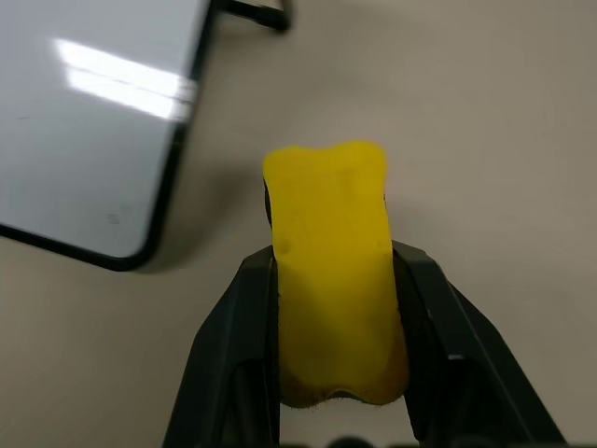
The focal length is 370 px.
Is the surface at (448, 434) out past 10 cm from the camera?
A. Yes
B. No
B.
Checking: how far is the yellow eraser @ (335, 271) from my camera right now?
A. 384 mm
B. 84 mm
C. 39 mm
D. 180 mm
B.
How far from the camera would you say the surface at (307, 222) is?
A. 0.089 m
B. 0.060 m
A.
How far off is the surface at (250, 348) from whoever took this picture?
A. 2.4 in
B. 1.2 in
A.
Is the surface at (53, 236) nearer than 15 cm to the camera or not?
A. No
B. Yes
B.
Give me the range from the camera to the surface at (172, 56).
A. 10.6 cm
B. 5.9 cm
A.
